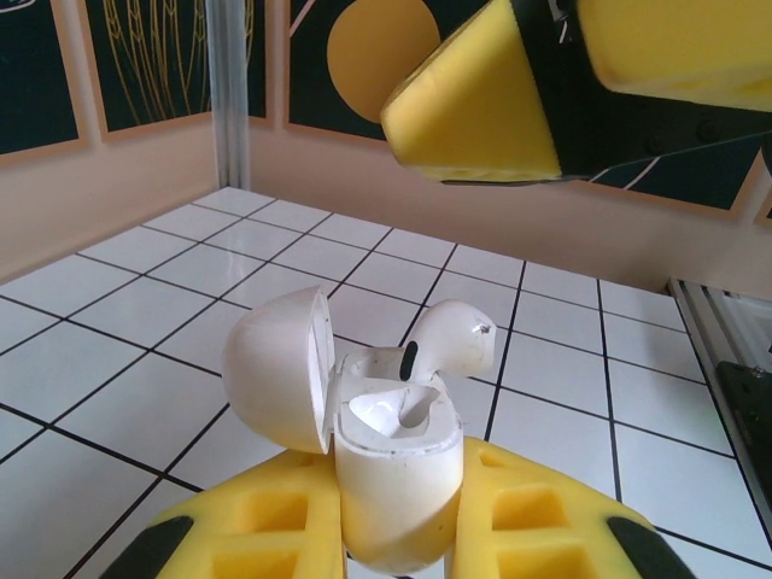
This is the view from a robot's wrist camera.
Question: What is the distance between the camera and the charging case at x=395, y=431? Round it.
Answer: about 8 cm

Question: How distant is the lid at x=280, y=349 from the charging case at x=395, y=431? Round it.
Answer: about 2 cm

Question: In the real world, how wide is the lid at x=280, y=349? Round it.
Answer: about 2 cm

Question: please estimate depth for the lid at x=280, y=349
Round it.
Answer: about 7 cm

